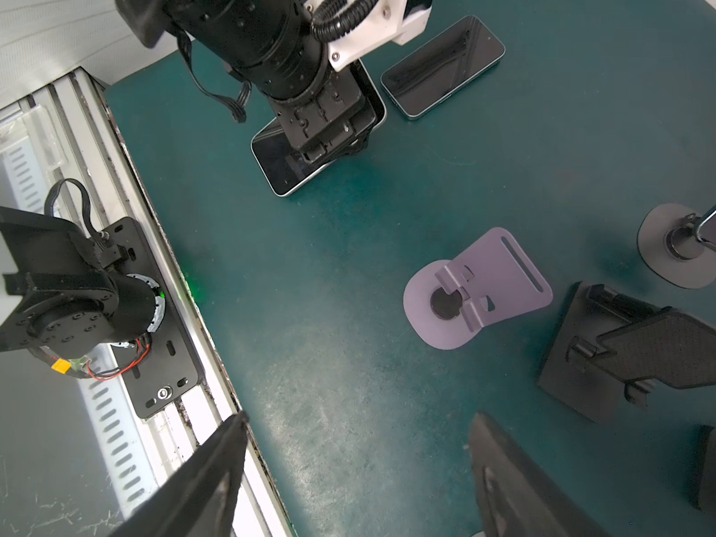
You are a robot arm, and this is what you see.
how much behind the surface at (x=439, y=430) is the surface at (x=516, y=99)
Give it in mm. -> 64
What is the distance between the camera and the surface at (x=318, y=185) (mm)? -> 349
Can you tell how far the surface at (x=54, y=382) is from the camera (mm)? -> 317
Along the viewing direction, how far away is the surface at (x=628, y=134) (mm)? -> 346
